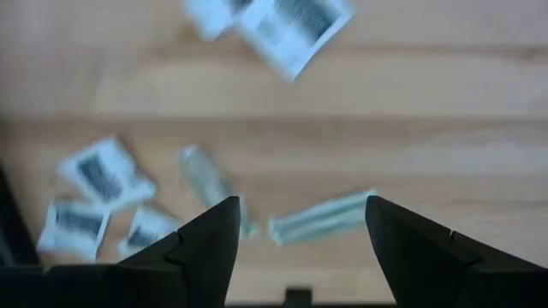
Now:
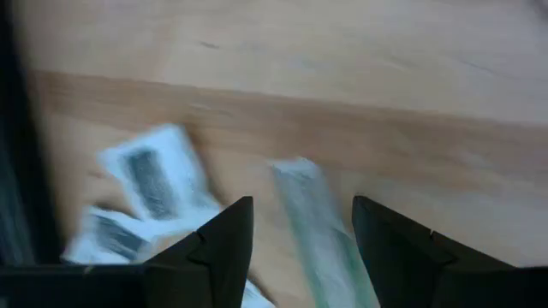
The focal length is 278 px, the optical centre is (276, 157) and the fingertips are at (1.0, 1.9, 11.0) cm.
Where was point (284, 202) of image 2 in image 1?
[188, 173]
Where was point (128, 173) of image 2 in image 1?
[79, 175]
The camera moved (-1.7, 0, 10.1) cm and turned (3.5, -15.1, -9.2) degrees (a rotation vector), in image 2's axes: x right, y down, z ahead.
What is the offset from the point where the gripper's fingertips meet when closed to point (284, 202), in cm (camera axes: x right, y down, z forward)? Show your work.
In image 1: (188, 173)
Lens distortion: small, but the parallax is too slight for a reliable depth
Depth by eye ≈ 11.9 cm
Right of the camera = (x − centre x) × depth ÷ focal length = (284 − 276) × 11.9 ÷ 278 = 0.3 cm
Down from the camera = (y − centre y) × depth ÷ focal length = (202 − 157) × 11.9 ÷ 278 = 1.9 cm
From the fingertips = (right, down, depth) − fingertips = (0.3, 1.9, 11.9) − (1.0, 1.9, 11.0) = (-0.7, 0.0, 0.9) cm
Would the fingertips close on that exact spot? maybe
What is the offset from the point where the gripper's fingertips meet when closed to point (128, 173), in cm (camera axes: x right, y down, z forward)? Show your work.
In image 1: (79, 175)
Lens distortion: small
Without the rotation = (79, 175) rotated by (-3.5, 15.1, 9.2) degrees = (172, 166)
Disparity in x = 172 − 128 = 44 px
Pixels from centre = 172 − 276 = -104 px
Depth = (focal length × move right − pixels from centre × move ahead) ÷ disparity = (278 × (-1.7) − (-104) × 10.1) ÷ 44 = (-472.6 − (-1050.4)) ÷ 44 = 577.8 ÷ 44 = 13.1 cm
Right of the camera = (x − centre x) × depth ÷ focal length = (128 − 276) × 13.1 ÷ 278 = -7.0 cm
Down from the camera = (y − centre y) × depth ÷ focal length = (173 − 157) × 13.1 ÷ 278 = 0.8 cm
From the fingertips = (right, down, depth) − fingertips = (-7.0, 0.8, 13.1) − (1.0, 1.9, 11.0) = (-8.0, -1.1, 2.1) cm
Would the fingertips close on that exact spot? no
